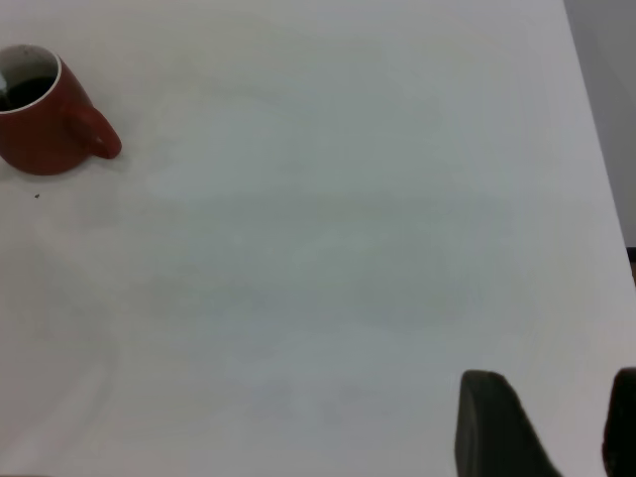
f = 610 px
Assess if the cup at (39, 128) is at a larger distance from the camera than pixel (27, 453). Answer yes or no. yes
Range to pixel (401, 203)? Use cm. About 56.3 cm from the camera.
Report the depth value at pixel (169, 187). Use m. The camera is 0.573 m from pixel (169, 187).
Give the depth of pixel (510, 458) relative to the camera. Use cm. About 9.2 cm.
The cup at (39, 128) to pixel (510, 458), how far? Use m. Estimated: 0.524 m.
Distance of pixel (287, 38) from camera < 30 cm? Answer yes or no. no
